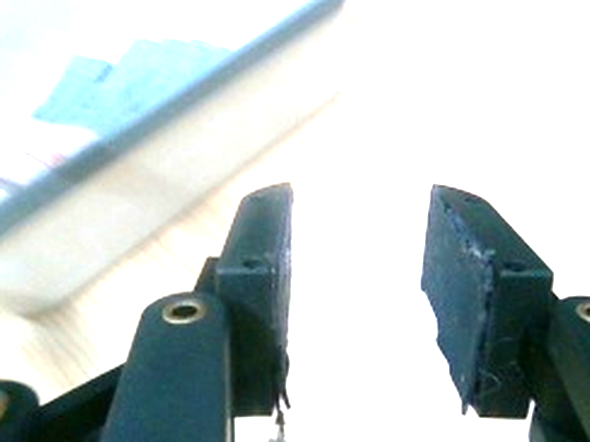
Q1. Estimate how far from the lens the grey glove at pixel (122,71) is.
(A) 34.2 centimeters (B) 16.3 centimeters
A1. (A) 34.2 centimeters

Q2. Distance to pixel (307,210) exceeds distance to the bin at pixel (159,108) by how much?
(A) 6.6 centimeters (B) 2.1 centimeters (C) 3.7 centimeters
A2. (A) 6.6 centimeters

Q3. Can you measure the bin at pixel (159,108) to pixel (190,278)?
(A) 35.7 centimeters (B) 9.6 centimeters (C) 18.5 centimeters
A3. (B) 9.6 centimeters

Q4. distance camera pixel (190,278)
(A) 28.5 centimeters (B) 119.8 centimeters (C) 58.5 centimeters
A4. (A) 28.5 centimeters

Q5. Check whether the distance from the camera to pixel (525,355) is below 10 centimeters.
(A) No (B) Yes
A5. (B) Yes

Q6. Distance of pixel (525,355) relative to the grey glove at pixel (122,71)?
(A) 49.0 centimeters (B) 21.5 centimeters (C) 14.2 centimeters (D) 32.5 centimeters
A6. (D) 32.5 centimeters

